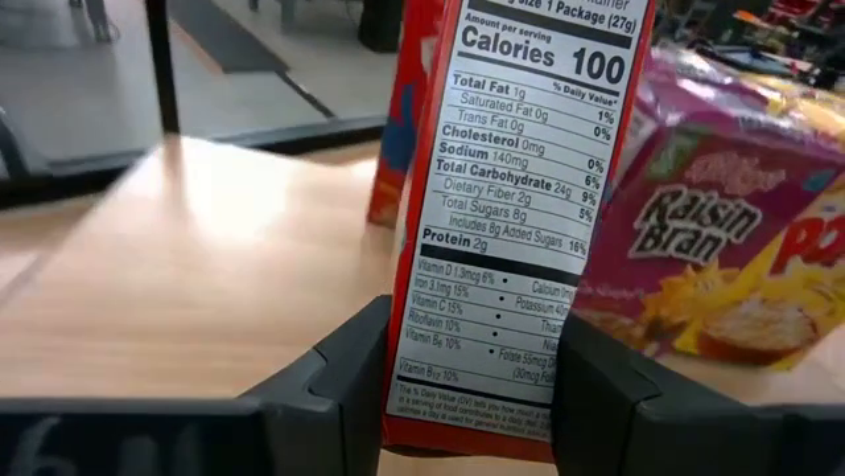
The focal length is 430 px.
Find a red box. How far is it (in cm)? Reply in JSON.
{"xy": [523, 210], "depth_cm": 8.6}
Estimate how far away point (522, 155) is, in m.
0.09
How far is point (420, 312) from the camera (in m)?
0.09
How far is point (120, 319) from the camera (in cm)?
17.2
